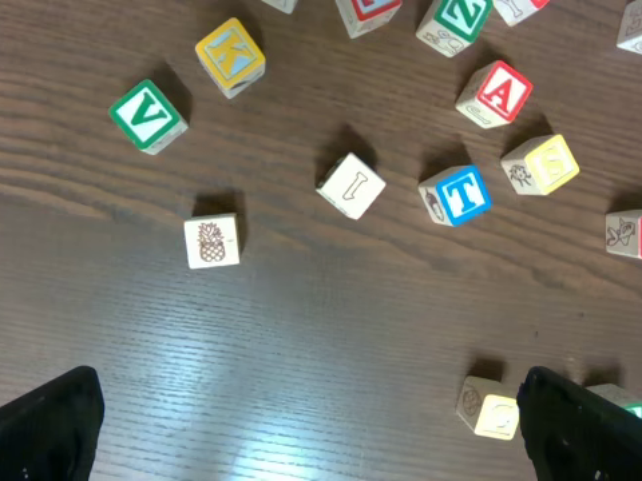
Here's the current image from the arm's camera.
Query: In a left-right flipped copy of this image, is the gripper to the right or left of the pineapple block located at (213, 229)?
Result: Left
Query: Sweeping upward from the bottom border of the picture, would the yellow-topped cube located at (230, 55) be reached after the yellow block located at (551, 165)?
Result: Yes
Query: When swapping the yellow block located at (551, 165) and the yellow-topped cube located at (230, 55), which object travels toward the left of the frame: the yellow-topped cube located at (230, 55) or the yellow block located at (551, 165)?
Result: The yellow block
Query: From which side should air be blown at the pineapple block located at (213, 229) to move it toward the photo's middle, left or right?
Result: Left
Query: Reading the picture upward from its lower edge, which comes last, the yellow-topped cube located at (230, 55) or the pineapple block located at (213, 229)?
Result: The yellow-topped cube
